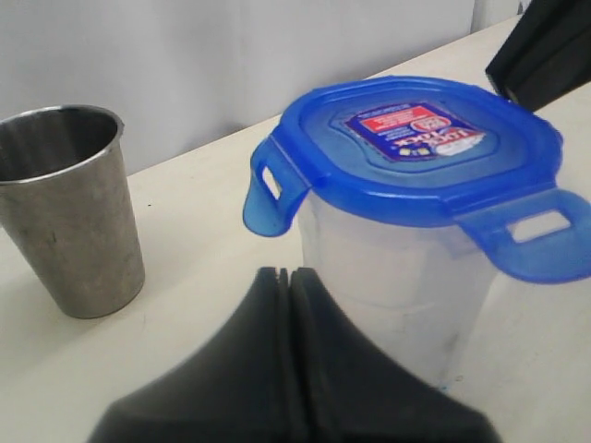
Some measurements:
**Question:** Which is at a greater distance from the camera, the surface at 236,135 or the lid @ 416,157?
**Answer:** The surface at 236,135 is further away.

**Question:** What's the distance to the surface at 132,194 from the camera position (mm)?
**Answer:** It's 423 millimeters away.

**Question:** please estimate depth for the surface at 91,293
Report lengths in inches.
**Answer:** I'd estimate 11.6 inches.

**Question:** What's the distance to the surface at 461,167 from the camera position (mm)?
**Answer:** Estimated at 129 millimeters.

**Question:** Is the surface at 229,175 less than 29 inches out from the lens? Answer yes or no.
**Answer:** Yes

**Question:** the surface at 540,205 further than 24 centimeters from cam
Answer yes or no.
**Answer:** No

